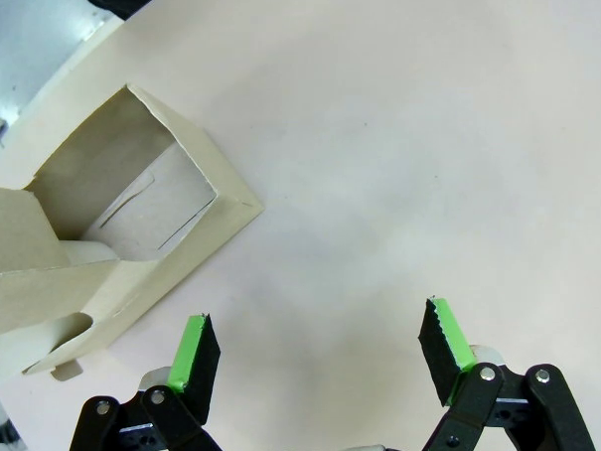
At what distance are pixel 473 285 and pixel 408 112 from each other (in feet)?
0.41

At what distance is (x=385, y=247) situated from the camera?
0.760 feet

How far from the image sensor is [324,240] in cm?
23.8

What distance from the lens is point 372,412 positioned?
22.6cm

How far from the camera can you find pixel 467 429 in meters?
0.07

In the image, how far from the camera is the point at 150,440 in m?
0.09

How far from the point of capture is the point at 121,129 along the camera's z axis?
19.6 centimetres

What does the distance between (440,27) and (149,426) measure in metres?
0.30

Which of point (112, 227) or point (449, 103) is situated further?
point (112, 227)

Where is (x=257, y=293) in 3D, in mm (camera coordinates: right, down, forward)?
(-29, 46, 242)

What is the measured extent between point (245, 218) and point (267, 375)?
111mm

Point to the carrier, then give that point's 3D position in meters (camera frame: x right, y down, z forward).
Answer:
(129, 237), at (-0.132, 0.009, 0.257)

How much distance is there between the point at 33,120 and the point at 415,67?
355mm

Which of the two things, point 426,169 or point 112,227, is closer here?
point 426,169

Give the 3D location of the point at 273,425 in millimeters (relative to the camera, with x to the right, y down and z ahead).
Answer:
(-19, 146, 235)

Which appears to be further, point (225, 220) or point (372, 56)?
point (372, 56)

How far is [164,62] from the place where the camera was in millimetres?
263

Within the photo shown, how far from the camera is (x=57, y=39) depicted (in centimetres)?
136.3
